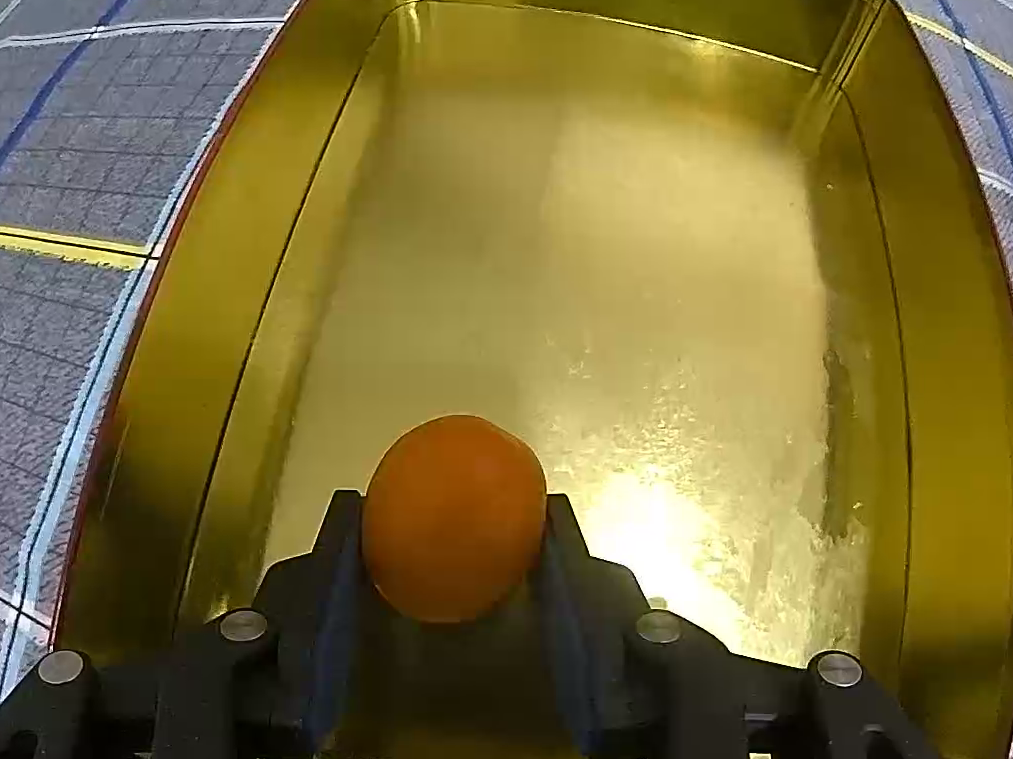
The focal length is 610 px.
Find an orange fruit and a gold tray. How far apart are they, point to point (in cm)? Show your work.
Orange fruit: at (452, 514), depth ≈ 9.9 cm
Gold tray: at (635, 189), depth ≈ 16.4 cm
Offset in the image plane ≈ 9.0 cm
Depth offset = 16.4 - 9.9 = 6.5 cm
Straight-line distance = √(offset in the image plane² + depth offset²) = √(9.0² + 6.5²) = 11.1 cm
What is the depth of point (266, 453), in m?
0.137
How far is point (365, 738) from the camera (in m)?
0.111
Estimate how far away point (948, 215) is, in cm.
11.7
